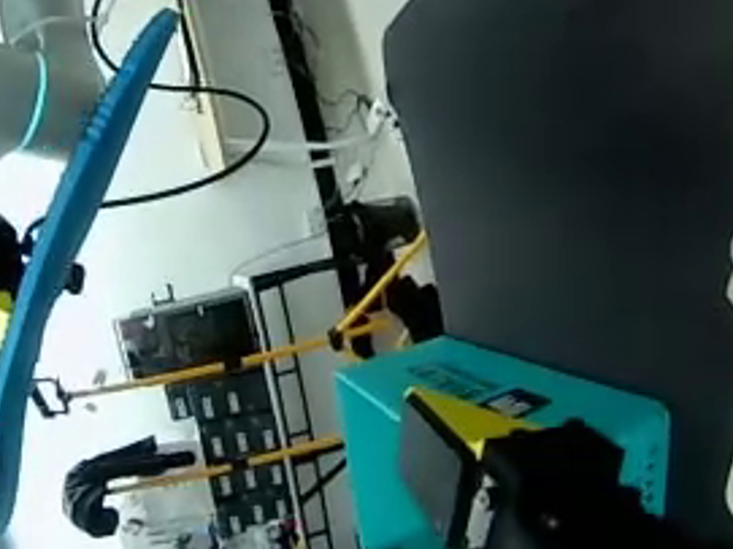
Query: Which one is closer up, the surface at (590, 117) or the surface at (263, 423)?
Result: The surface at (590, 117), by the look of it.
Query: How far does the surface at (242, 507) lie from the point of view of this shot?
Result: The depth is 2.71m.
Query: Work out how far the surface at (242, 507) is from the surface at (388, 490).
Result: Estimated: 2.24m.
